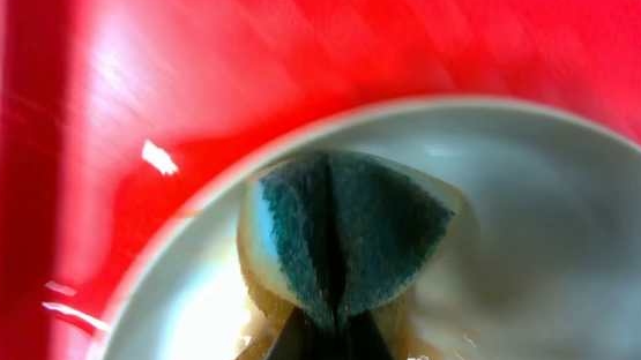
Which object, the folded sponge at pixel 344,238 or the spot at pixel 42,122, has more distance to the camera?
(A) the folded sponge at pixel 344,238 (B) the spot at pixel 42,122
(B) the spot at pixel 42,122
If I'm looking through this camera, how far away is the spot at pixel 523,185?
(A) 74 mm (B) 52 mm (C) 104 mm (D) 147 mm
(C) 104 mm
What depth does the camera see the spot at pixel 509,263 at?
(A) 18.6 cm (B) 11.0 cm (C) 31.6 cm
(B) 11.0 cm
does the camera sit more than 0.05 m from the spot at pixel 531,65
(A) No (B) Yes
(B) Yes
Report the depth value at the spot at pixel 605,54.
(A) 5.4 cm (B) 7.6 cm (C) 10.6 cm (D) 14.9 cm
(C) 10.6 cm
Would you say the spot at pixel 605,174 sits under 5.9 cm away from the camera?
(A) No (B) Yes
(A) No
